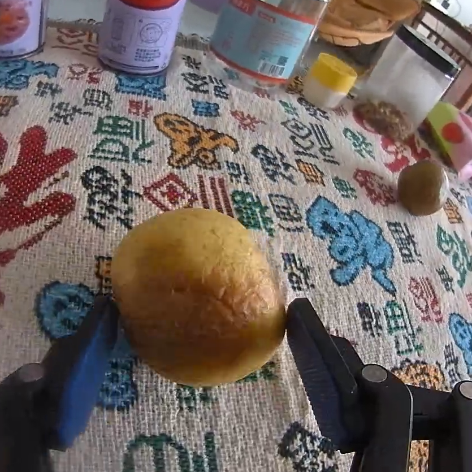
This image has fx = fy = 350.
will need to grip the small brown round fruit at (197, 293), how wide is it 0.054 metres.
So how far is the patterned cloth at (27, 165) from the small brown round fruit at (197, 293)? 0.133 metres.
